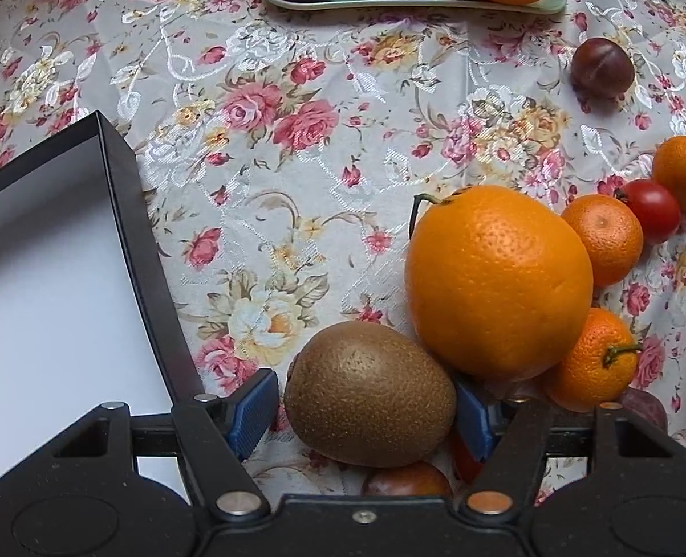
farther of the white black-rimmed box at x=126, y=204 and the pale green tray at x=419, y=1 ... the pale green tray
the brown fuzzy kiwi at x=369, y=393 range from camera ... 12.4 cm
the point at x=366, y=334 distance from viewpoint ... 13.1 cm
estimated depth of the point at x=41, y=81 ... 18.8 cm
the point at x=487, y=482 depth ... 6.4 cm
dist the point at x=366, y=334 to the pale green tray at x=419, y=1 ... 17.5 cm
